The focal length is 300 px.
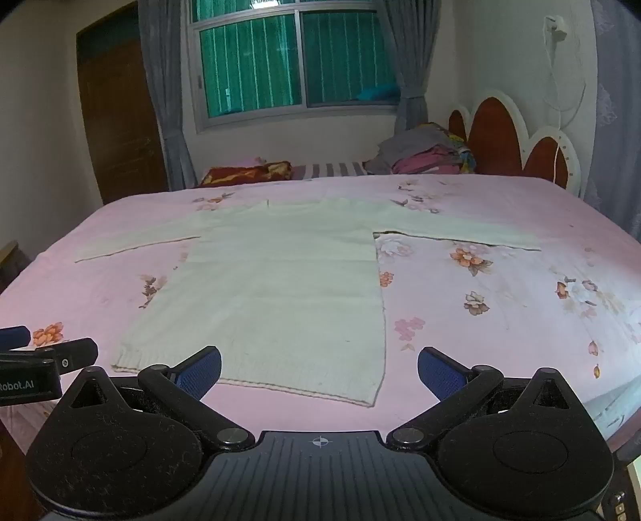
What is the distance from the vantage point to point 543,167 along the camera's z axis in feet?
3.215

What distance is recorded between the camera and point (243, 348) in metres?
0.347

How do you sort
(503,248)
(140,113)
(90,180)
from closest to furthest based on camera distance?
(503,248) < (140,113) < (90,180)

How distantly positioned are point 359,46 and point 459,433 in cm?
248.5

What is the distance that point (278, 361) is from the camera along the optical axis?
32.8 centimetres

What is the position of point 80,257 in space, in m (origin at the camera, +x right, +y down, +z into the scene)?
(-0.621, -0.050, 0.588)

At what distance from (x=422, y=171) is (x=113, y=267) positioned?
1.574m

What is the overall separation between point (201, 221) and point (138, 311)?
0.333m

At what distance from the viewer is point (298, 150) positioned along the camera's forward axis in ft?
7.086

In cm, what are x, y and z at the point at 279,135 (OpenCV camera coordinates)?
(-31.4, -107.9, 210.1)

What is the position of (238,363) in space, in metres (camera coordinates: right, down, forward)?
(-0.095, 0.100, 0.327)

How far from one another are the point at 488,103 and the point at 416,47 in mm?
779

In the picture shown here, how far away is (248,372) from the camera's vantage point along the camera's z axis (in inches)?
12.46

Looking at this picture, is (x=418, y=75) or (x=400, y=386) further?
(x=418, y=75)

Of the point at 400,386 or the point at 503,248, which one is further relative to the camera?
the point at 503,248

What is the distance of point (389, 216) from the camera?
0.645m

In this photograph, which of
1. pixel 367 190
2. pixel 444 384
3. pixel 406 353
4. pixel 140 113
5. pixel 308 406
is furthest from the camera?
pixel 140 113

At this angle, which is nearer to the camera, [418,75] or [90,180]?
[418,75]

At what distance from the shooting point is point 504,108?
1181mm

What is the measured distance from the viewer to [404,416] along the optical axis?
0.857 ft

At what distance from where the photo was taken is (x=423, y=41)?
1592 millimetres

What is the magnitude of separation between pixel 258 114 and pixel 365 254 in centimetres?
201.9

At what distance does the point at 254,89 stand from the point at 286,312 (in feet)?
7.238
